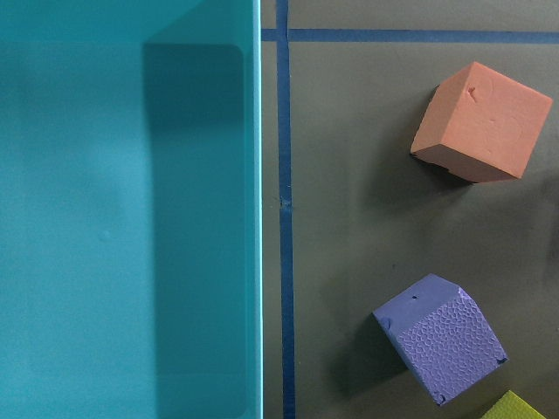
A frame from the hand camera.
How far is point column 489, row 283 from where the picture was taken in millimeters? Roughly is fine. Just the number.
342
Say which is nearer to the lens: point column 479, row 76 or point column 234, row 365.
point column 479, row 76
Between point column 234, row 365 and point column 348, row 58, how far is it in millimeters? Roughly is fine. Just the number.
265
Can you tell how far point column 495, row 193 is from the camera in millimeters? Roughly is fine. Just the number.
339
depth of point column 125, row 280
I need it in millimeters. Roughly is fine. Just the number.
322
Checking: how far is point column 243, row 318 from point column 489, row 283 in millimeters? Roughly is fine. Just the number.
209
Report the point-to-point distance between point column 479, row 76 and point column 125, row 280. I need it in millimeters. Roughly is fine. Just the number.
300
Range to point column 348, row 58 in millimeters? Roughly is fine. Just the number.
327
